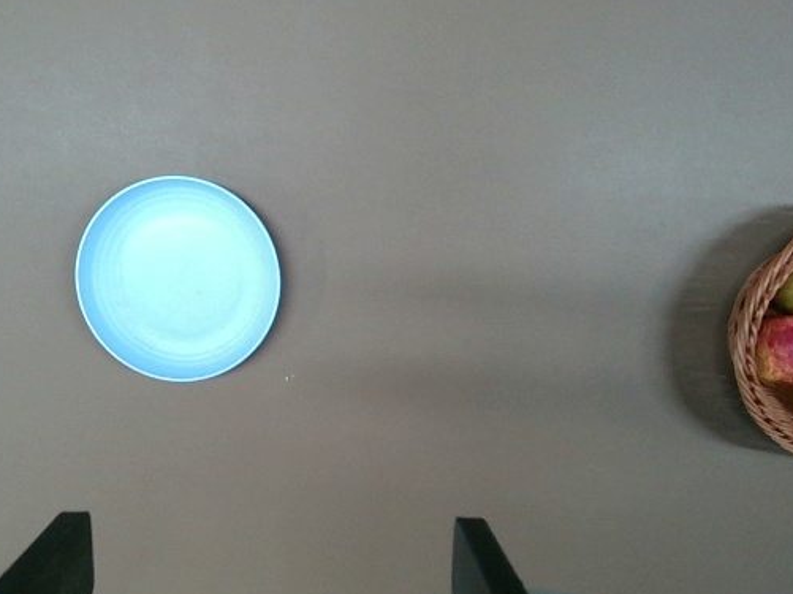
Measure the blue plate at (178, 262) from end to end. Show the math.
True size ≈ 19.8 cm
Opposite edges: (178, 176), (178, 380)
Size in the image = 380 - 176 = 204 px
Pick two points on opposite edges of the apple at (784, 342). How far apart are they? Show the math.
True size ≈ 5.8 cm
Opposite edges: (784, 317), (784, 382)
Size in the image = 382 - 317 = 65 px
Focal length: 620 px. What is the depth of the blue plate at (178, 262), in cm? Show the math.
Distance = focal length × true size / size in the image = 620 × 19.8 / 204 = 60.2 cm
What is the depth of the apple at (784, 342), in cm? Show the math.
Distance = focal length × true size / size in the image = 620 × 5.8 / 65 = 55.3 cm
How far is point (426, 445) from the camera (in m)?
0.641
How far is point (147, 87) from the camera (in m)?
0.580
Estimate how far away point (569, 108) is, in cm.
57.6
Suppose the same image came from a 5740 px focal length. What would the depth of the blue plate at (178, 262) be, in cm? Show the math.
Distance = focal length × true size / size in the image = 5740 × 19.8 / 204 = 557.1 cm
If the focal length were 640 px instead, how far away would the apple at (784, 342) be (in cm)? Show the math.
Distance = focal length × true size / size in the image = 640 × 5.8 / 65 = 57.1 cm
